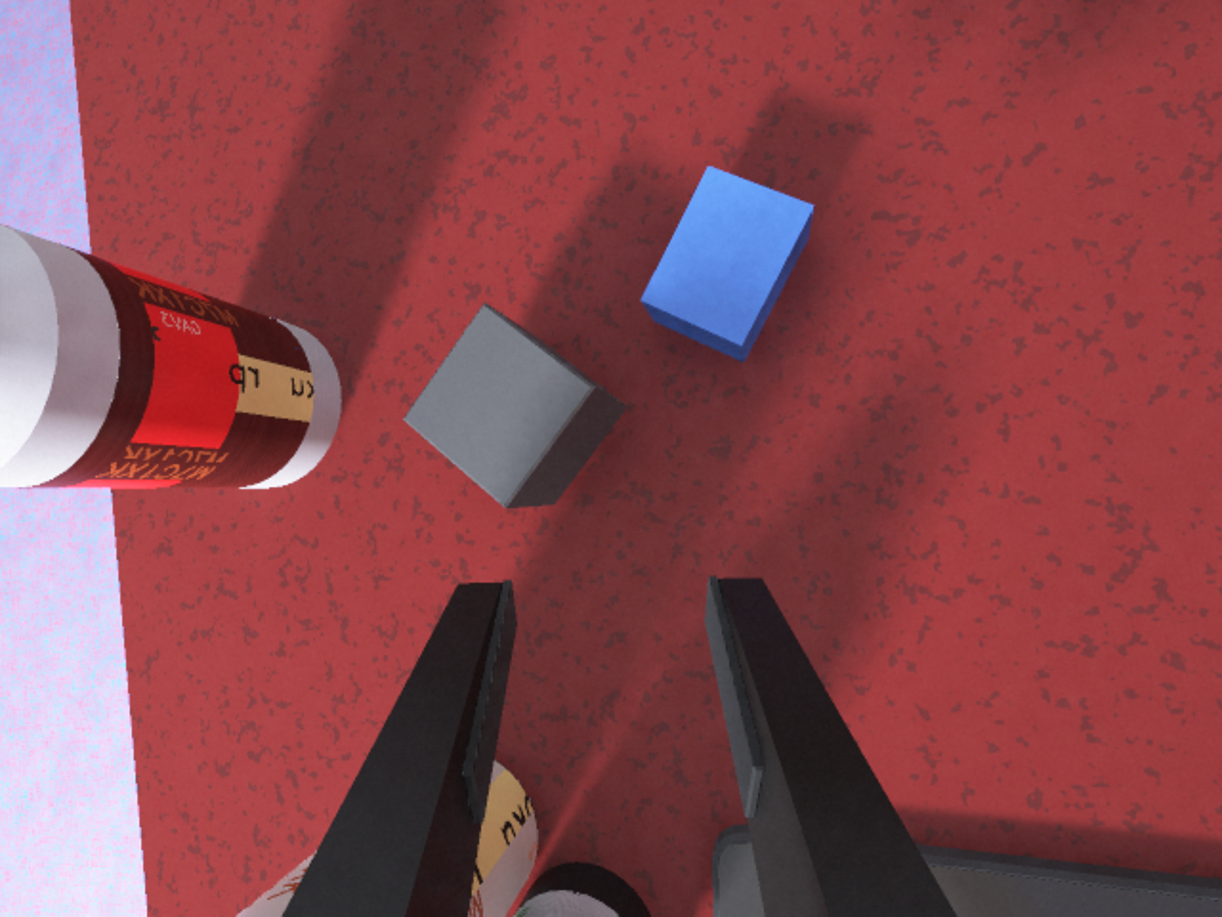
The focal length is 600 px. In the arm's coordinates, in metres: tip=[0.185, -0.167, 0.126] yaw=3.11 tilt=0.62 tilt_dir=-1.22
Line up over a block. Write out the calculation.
Block: at (512, 413)
Spot straight below the gripper: (686, 543)
Gap right in the picture ≈ -0.043 m
Gap up in the picture ≈ 0.041 m
Picture right, in the arm's axes = (cos(yaw), sin(yaw)) = (cos(3.11), sin(3.11)) = (-1.000, 0.032)
Picture up, in the arm's axes = (-sin(yaw), cos(yaw)) = (-0.032, -1.000)
Move = gap right × picture right + gap up × picture up = -0.043 × (-1.000, 0.032) + 0.041 × (-0.032, -1.000) = (0.042, -0.042) m
Target = tip + move = (0.185, -0.167) + (0.042, -0.042) = (0.227, -0.209) m
Distance to move = √(0.042² + (-0.042)²) = 0.059 m
Lined up before the move (within 0.02 m)? 0.059 ≥ 0.02, so no
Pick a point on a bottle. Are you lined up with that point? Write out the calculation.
Bottle: at (149, 381)
Spot straight below the gripper: (686, 543)
Gap right in the picture ≈ -0.136 m
Gap up in the picture ≈ 0.050 m
Picture right, in the arm's axes = (cos(yaw), sin(yaw)) = (cos(3.11), sin(3.11)) = (-1.000, 0.032)
Picture up, in the arm's axes = (-sin(yaw), cos(yaw)) = (-0.032, -1.000)
Move = gap right × picture right + gap up × picture up = -0.136 × (-1.000, 0.032) + 0.050 × (-0.032, -1.000) = (0.134, -0.054) m
Target = tip + move = (0.185, -0.167) + (0.134, -0.054) = (0.319, -0.221) m
Distance to move = √(0.134² + (-0.054)²) = 0.144 m
Lined up (within 0.02 m)? 0.144 ≥ 0.02, so no
